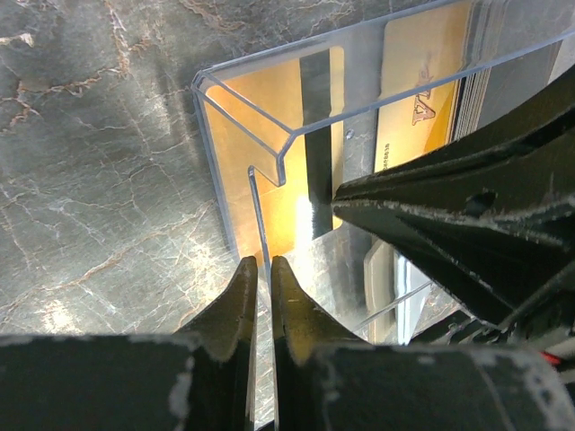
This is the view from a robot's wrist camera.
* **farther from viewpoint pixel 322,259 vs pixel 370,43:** Pixel 322,259.
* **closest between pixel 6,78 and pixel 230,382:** Pixel 230,382.
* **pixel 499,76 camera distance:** 22 cm.
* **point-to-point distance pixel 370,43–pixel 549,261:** 11 cm.
